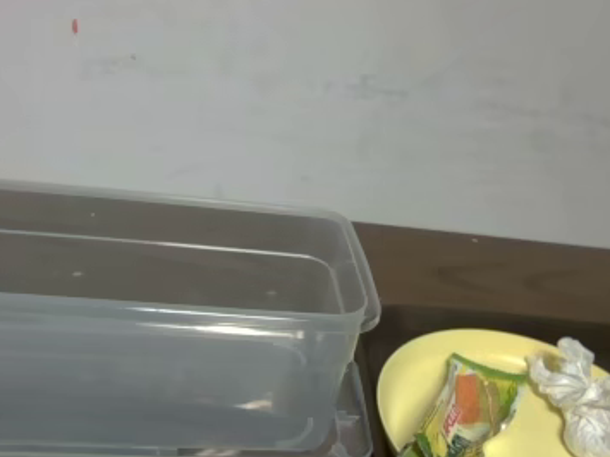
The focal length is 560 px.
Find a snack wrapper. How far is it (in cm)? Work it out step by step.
Position in the image: (469, 414)
Opposite edges: (433, 405), (492, 436)
Apparent span = √((492 - 433)² + (436 - 405)²) = 67 px
Physical span ≈ 3.9 cm
Distance = focal length · physical span / apparent span = 560 · 3.9 / 67 = 32.6 cm
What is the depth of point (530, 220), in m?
0.618
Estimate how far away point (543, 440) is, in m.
0.346
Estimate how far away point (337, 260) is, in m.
0.346
